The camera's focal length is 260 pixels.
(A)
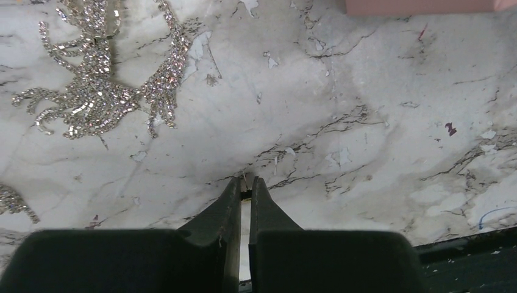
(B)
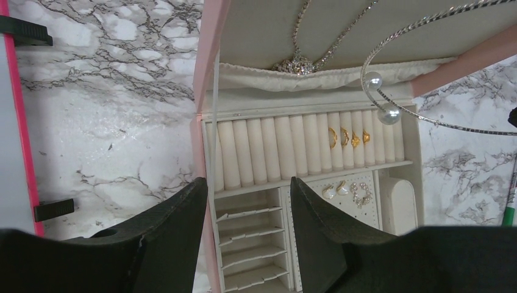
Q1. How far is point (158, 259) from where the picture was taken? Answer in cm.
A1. 7.6 centimetres

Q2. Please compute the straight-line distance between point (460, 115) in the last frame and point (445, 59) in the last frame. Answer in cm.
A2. 24.5 centimetres

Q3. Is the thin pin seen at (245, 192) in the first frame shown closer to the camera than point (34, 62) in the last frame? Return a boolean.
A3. true

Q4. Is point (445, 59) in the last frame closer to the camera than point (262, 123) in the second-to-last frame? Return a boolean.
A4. false

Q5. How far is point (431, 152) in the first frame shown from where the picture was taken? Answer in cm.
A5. 15.8 centimetres

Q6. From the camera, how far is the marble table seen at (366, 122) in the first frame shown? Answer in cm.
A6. 14.5 centimetres

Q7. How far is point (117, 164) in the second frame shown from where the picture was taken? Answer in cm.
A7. 26.1 centimetres

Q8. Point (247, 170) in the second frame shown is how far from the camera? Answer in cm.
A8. 23.3 centimetres

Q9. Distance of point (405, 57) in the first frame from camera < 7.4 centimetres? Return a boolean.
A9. false

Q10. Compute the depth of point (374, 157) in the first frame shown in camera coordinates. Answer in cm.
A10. 15.6 centimetres

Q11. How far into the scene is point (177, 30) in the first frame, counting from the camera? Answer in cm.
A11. 11.6 centimetres

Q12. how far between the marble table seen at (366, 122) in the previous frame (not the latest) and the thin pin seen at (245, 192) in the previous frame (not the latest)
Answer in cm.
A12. 7.8 centimetres

